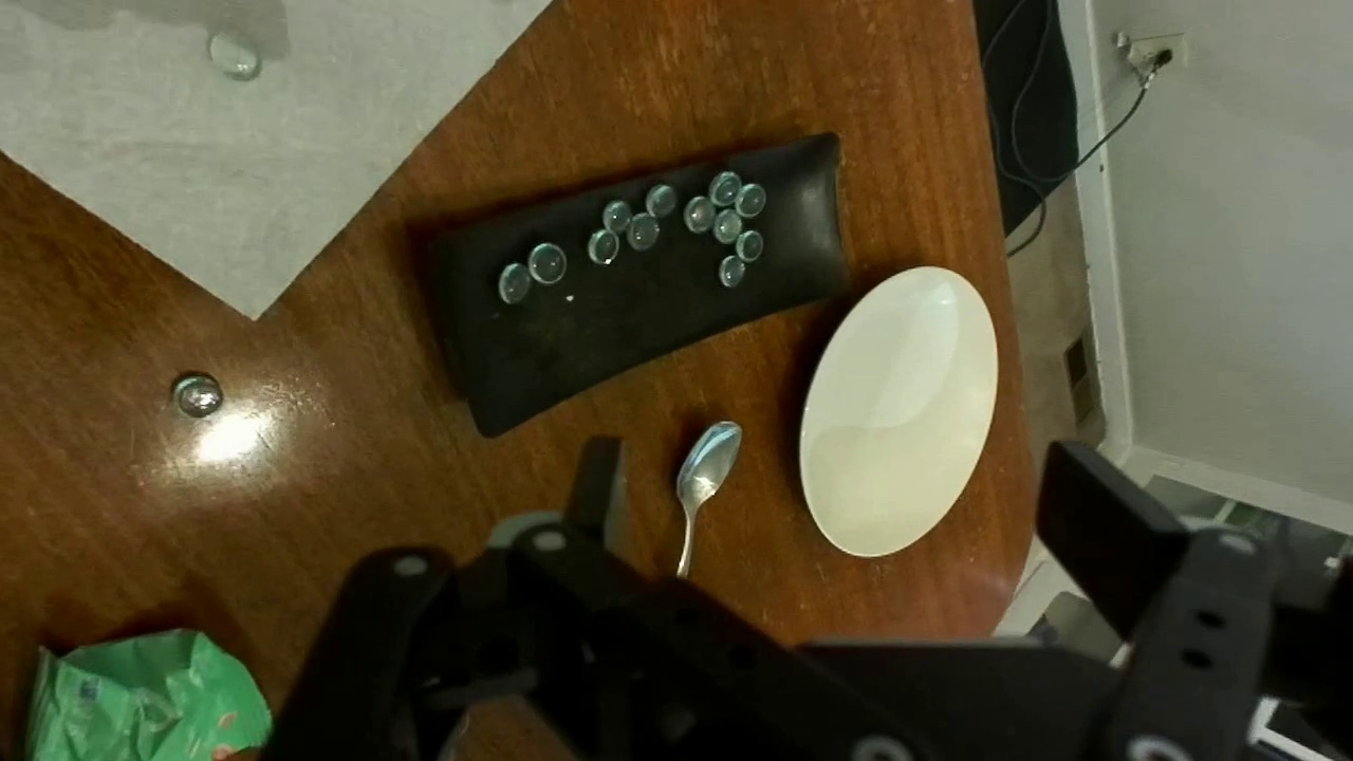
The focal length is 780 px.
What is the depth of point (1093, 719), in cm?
8.0
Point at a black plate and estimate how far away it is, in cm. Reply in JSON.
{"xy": [634, 308], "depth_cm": 43.4}
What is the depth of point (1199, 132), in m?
1.83
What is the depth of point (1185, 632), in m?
0.09
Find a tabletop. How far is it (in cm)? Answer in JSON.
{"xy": [359, 423], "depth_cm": 37.0}
